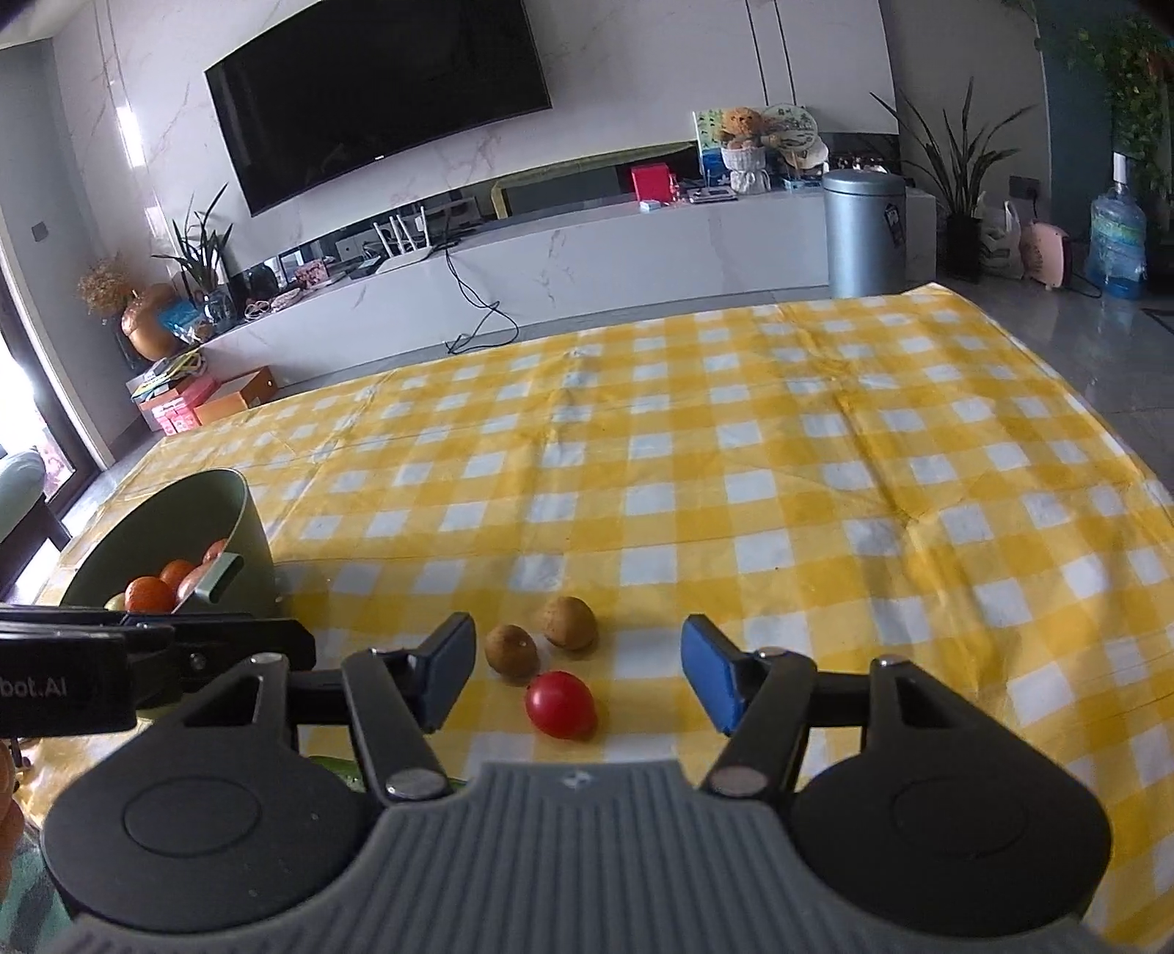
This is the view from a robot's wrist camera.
I need the width of the tomato at [560, 707]. Answer: 3 cm
Distance of the bowl at [205, 508] from the lens? Answer: 35 cm
If I drew a straight line from the tomato at [560, 707] to the bowl at [205, 508], how long would it be? Answer: 32 cm
